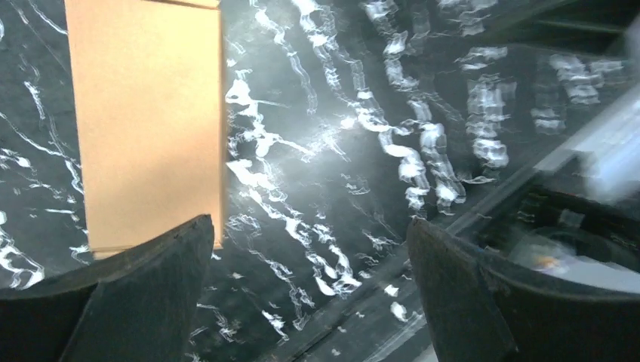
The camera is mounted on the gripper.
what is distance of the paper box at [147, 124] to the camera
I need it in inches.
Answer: 8.8 inches.
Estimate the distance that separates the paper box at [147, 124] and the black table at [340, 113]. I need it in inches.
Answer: I'd say 6.8 inches.
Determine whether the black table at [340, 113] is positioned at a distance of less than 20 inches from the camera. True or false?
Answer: true
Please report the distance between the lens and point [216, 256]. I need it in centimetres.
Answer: About 31.3 centimetres.
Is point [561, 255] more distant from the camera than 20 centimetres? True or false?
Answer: true
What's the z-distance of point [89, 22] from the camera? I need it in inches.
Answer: It's 7.9 inches away.
